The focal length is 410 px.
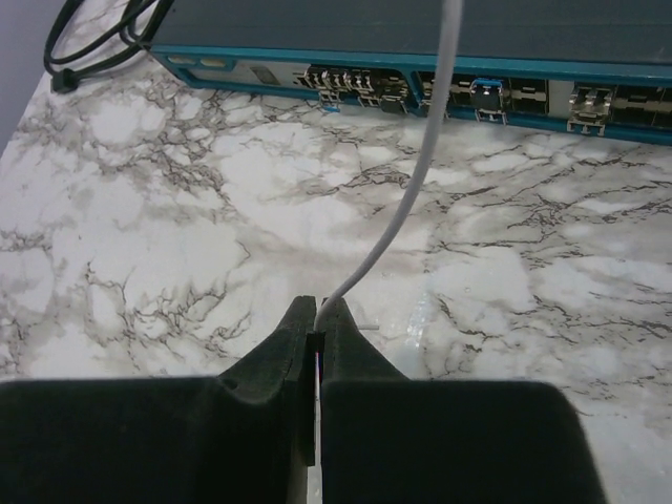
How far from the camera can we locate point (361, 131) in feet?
0.793

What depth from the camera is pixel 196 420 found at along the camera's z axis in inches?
1.30

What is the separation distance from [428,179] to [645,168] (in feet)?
0.300

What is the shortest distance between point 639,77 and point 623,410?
117 mm

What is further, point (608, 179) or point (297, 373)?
point (608, 179)

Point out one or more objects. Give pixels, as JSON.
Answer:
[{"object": "cable", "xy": [414, 187]}]

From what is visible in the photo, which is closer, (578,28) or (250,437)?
(250,437)

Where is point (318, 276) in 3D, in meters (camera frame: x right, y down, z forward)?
(-0.011, 0.012, 0.222)

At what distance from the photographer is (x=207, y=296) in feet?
0.830

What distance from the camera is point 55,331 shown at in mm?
311

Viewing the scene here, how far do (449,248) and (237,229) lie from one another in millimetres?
134

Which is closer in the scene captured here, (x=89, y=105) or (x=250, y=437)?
(x=250, y=437)

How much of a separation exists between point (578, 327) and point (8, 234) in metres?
0.477

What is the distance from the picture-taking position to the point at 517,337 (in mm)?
169

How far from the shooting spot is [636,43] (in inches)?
5.67

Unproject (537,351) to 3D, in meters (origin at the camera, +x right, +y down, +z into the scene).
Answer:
(0.080, 0.039, 0.165)

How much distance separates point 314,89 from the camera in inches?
10.21

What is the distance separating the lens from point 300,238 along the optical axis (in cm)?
23.5
